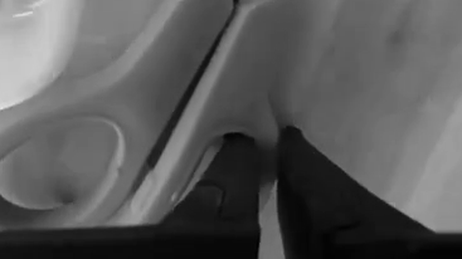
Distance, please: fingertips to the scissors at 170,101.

3.9 cm

